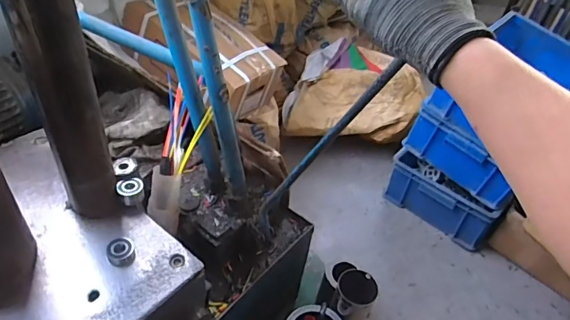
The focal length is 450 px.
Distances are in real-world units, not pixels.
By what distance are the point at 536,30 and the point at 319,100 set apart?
641 mm

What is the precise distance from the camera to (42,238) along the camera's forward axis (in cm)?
57.9

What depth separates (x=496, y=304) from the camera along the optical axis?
3.611 ft

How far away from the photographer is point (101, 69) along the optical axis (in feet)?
3.51

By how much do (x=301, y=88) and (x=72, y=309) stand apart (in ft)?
3.35

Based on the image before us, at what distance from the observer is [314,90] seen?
1433 mm

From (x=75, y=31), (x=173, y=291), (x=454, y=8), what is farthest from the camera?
(x=173, y=291)

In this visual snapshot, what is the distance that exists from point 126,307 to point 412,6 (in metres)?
0.45

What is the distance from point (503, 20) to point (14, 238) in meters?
1.32

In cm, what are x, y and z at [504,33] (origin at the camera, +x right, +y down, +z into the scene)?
(64.8, -37.5, 131.9)

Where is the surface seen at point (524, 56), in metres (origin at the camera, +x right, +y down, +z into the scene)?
(0.714, -0.309, 1.328)

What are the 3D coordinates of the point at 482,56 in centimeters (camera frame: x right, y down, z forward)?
(15.1, -7.9, 34.1)

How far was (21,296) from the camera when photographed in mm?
516

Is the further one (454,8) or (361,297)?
(361,297)

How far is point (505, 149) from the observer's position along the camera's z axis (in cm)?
33.5

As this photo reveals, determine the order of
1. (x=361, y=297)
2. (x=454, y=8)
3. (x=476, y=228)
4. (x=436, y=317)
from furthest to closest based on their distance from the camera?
(x=476, y=228)
(x=436, y=317)
(x=361, y=297)
(x=454, y=8)

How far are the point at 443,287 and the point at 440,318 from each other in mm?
84

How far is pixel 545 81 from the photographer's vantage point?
321 millimetres

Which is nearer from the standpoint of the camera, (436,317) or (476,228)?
(436,317)

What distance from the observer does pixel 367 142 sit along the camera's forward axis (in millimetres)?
1404

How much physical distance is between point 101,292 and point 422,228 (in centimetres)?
92.2

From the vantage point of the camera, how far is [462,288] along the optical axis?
3.682 ft

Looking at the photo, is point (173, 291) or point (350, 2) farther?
point (173, 291)
